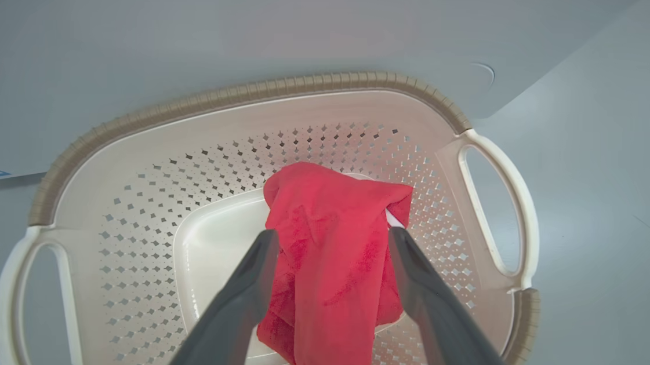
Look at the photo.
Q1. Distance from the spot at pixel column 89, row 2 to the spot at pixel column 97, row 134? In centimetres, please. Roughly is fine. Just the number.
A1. 7

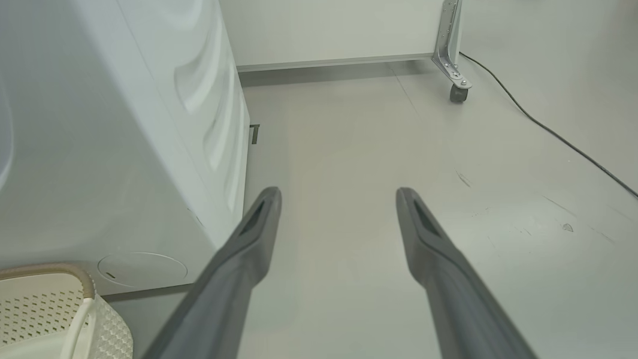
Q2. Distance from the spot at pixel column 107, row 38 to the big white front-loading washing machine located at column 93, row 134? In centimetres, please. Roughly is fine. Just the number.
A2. 8

